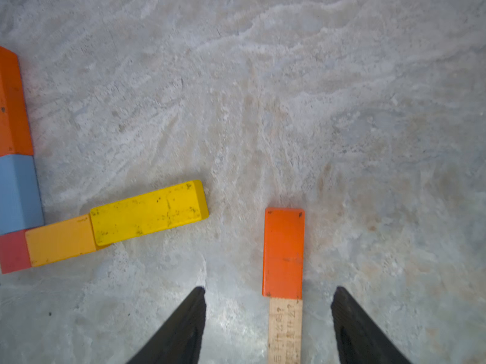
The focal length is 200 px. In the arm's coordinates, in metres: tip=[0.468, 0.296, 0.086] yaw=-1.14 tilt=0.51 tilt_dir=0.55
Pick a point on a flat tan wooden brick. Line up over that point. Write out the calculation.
Flat tan wooden brick: at (284, 331)
Going straight down, the gripper lands at: (277, 259)
Offset right in the picture ≈ 0.006 m
Offset up in the picture ≈ -0.049 m
Picture right, in the arm's axes = (cos(yaw), sin(yaw)) = (cos(-1.14), sin(-1.14)) = (0.418, -0.909)
Picture up, in the arm's axes = (-sin(yaw), cos(yaw)) = (0.909, 0.418)
Move = offset right × picture right + offset up × picture up = 0.006 × (0.418, -0.909) + (-0.049) × (0.909, 0.418) = (-0.042, -0.026) m
New position = tip + move = (0.468, 0.296) + (-0.042, -0.026) = (0.426, 0.270) m
Distance to move = √((-0.042)² + (-0.026)²) = 0.049 m
Lined up before moving (within 0.02 m)? 0.049 ≥ 0.02, so no
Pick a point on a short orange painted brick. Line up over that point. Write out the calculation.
Short orange painted brick: at (283, 252)
Going straight down, the gripper lands at: (277, 259)
Offset right in the picture ≈ 0.004 m
Offset up in the picture ≈ 0.005 m
Picture right, in the arm's axes = (cos(yaw), sin(yaw)) = (cos(-1.14), sin(-1.14)) = (0.418, -0.909)
Picture up, in the arm's axes = (-sin(yaw), cos(yaw)) = (0.909, 0.418)
Move = offset right × picture right + offset up × picture up = 0.004 × (0.418, -0.909) + 0.005 × (0.909, 0.418) = (0.006, -0.002) m
New position = tip + move = (0.468, 0.296) + (0.006, -0.002) = (0.474, 0.294) m
Distance to move = √(0.006² + (-0.002)²) = 0.006 m
Lined up before moving (within 0.02 m)? 0.006 < 0.02, so yes
